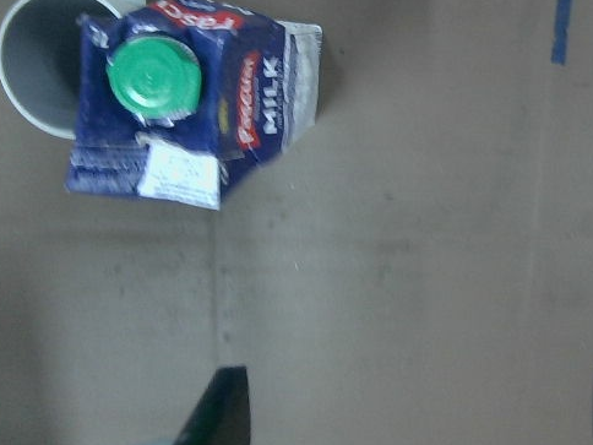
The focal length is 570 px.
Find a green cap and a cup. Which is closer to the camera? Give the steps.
Green cap: pixel (154, 74), depth ≈ 19.6 cm
Cup: pixel (37, 47), depth ≈ 33.6 cm
Comparison: 19.6 < 33.6
Closer: green cap
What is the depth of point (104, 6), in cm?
32.0
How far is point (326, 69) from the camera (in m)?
0.403
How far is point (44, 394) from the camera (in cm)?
47.1
